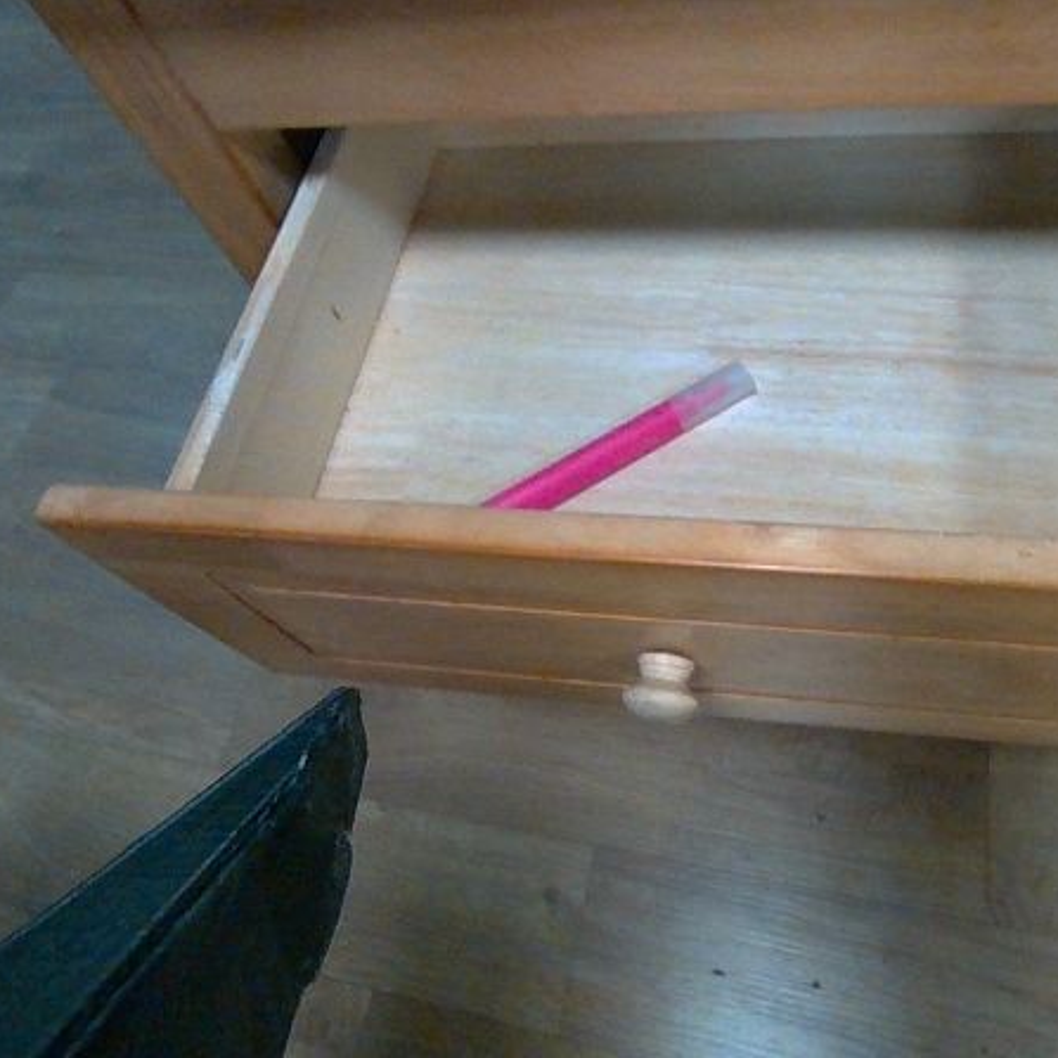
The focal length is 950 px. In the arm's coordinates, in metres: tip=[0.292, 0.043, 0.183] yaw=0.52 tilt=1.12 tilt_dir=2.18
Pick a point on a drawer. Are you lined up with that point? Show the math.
Drawer: at (983, 514)
Where the gripper would land if it went straight down: (825, 1043)
Error right in the image ~ 0.077 m
Error up in the image ~ 0.152 m
Image right, in the arm's axes = (cos(yaw), sin(yaw)) = (cos(0.52), sin(0.52)) = (0.868, 0.497)
Image up, in the arm's axes = (-sin(yaw), cos(yaw)) = (-0.497, 0.868)
Move = error right * image right + error up * image up = 0.077 * (0.868, 0.497) + 0.152 * (-0.497, 0.868) = (-0.009, 0.170) m
Target = tip + move = (0.292, 0.043) + (-0.009, 0.170) = (0.283, 0.213) m
Length of the move = sqrt((-0.009)**2 + 0.170**2) = 0.170 m
Lined up (within 0.02 m)? 0.170 >= 0.02, so no
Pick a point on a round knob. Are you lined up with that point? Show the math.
Round knob: at (663, 701)
Where the gripper would land if it went straight down: (825, 1043)
Error right in the image ~ -0.036 m
Error up in the image ~ 0.071 m
Image right, in the arm's axes = (cos(yaw), sin(yaw)) = (cos(0.52), sin(0.52)) = (0.868, 0.497)
Image up, in the arm's axes = (-sin(yaw), cos(yaw)) = (-0.497, 0.868)
Move = error right * image right + error up * image up = -0.036 * (0.868, 0.497) + 0.071 * (-0.497, 0.868) = (-0.067, 0.044) m
Target = tip + move = (0.292, 0.043) + (-0.067, 0.044) = (0.225, 0.087) m
Length of the move = sqrt((-0.067)**2 + 0.044**2) = 0.080 m
Lined up (within 0.02 m)? 0.080 >= 0.02, so no
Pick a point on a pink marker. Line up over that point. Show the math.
Pink marker: at (673, 417)
Where the gripper would land if it went straight down: (825, 1043)
Error right in the image ~ -0.037 m
Error up in the image ~ 0.201 m
Image right, in the arm's axes = (cos(yaw), sin(yaw)) = (cos(0.52), sin(0.52)) = (0.868, 0.497)
Image up, in the arm's axes = (-sin(yaw), cos(yaw)) = (-0.497, 0.868)
Move = error right * image right + error up * image up = -0.037 * (0.868, 0.497) + 0.201 * (-0.497, 0.868) = (-0.132, 0.156) m
Target = tip + move = (0.292, 0.043) + (-0.132, 0.156) = (0.160, 0.199) m
Length of the move = sqrt((-0.132)**2 + 0.156**2) = 0.204 m
Lined up before moving (within 0.02 m)? 0.204 >= 0.02, so no
